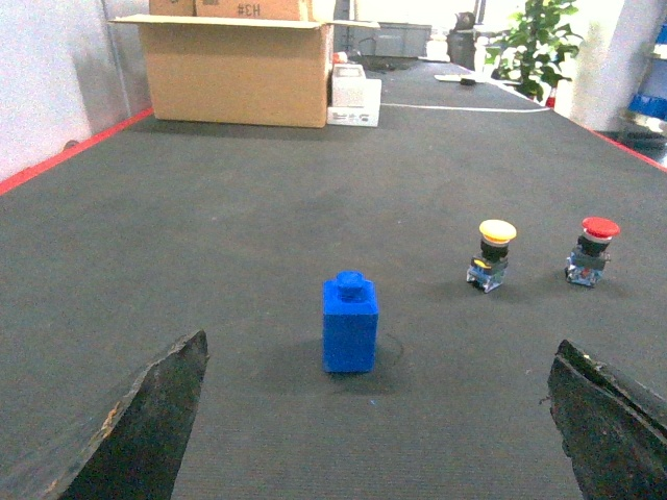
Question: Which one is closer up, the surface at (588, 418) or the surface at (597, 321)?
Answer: the surface at (588, 418)

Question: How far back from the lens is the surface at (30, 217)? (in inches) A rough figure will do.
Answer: 25 inches

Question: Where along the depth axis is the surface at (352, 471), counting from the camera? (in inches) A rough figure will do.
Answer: 12 inches

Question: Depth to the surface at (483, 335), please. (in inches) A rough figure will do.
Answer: 17 inches

